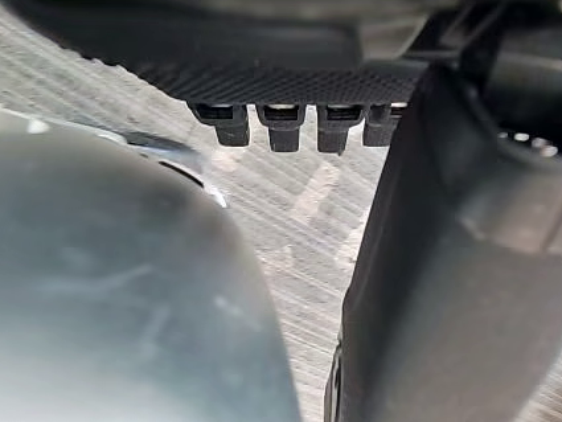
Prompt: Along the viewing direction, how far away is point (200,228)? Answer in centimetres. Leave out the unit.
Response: 13

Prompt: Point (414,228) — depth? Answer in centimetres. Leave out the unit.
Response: 6

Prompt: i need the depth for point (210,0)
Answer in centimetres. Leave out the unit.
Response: 5

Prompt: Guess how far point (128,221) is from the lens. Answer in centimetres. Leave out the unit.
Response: 11

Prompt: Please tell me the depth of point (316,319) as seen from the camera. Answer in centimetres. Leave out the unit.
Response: 72

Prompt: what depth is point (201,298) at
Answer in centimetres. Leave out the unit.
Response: 11

